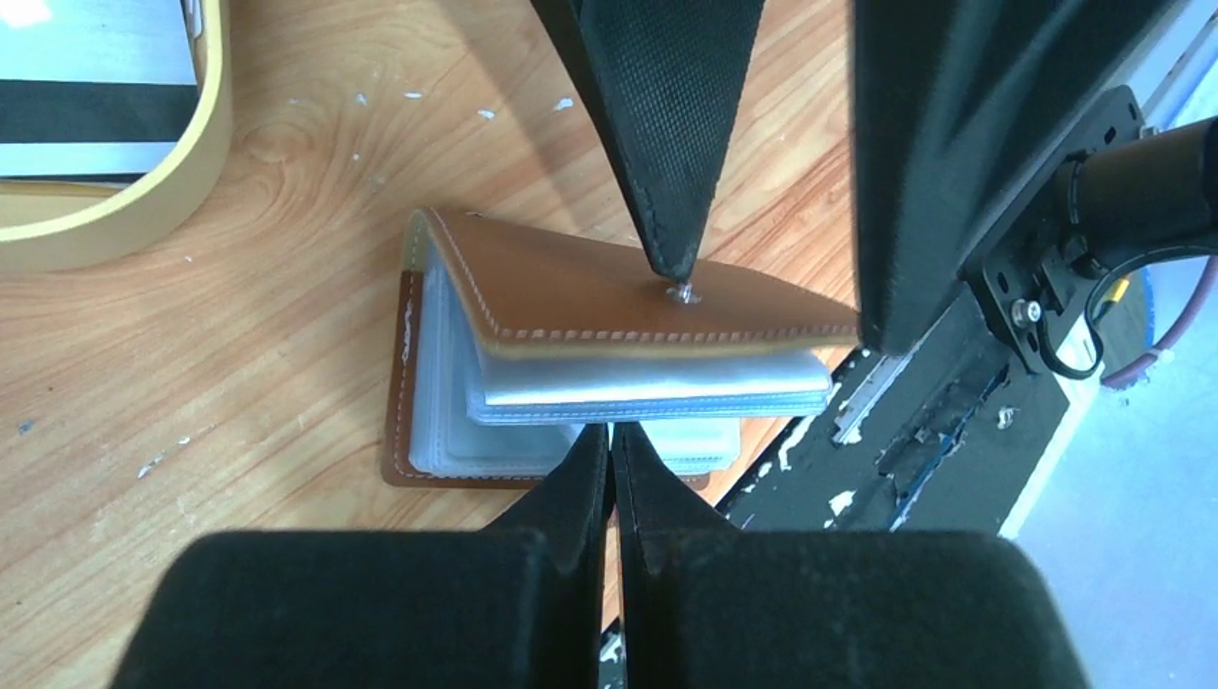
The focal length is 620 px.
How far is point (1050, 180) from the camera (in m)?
0.31
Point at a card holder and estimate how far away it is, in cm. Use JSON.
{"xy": [552, 345], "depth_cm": 10.3}
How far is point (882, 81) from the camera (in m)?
0.08
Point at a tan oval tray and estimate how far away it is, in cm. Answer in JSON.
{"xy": [73, 226], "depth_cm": 10.2}
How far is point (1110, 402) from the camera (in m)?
0.34
